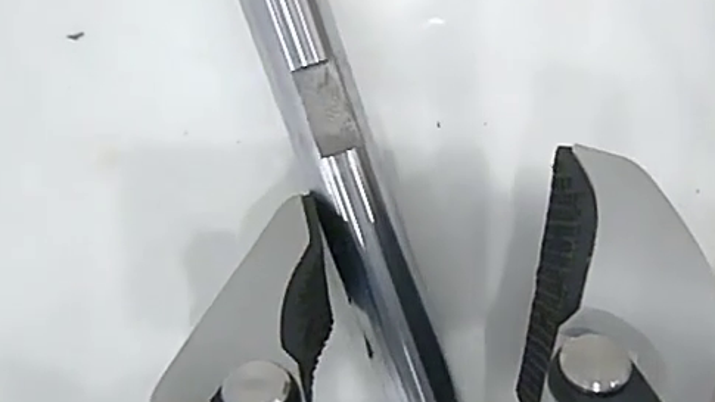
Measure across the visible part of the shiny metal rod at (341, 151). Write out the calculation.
Actual size ≈ 1.2 cm
Edge pixels: (301, 165), (371, 141)
Size in pixels = √((371 − 301)² + (165 − 141)²) = 74 px
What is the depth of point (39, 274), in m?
0.130
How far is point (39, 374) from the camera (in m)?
0.134
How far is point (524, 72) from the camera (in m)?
0.129
